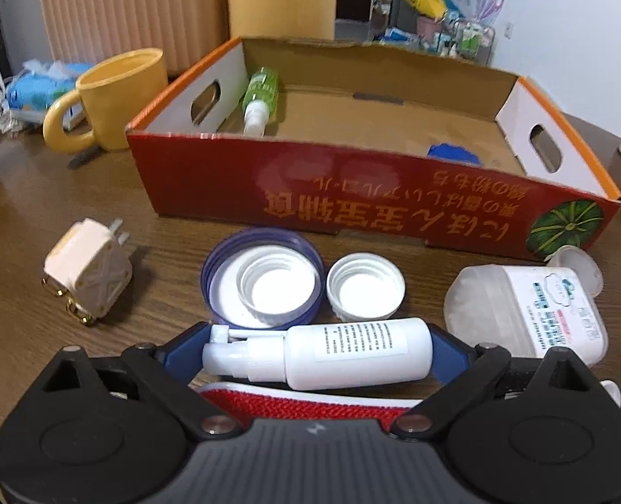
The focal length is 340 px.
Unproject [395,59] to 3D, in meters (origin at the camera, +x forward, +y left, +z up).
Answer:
(0.312, -0.092, 0.209)

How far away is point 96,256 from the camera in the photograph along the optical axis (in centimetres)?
15.5

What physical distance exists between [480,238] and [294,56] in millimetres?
276

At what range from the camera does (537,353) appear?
11.7 cm

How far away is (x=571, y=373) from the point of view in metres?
0.072

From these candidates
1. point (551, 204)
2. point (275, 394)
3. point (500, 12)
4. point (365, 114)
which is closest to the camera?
point (275, 394)

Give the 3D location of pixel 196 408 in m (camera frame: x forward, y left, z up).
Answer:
(0.065, 0.025, -0.034)

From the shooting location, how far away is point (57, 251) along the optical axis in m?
0.151

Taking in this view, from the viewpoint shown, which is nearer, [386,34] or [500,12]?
[500,12]

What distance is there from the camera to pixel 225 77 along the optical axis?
0.963 feet

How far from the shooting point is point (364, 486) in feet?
0.143

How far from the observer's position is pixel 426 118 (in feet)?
1.087

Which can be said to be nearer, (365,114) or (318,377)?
(318,377)

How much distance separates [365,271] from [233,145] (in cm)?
9.8

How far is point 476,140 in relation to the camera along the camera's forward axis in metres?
0.308

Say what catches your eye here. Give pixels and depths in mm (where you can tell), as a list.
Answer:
- blue lid (215, 265): 182 mm
- white spray bottle (319, 351): 127 mm
- table (27, 223)

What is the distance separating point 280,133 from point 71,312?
230 millimetres

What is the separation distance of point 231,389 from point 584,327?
17.2 cm
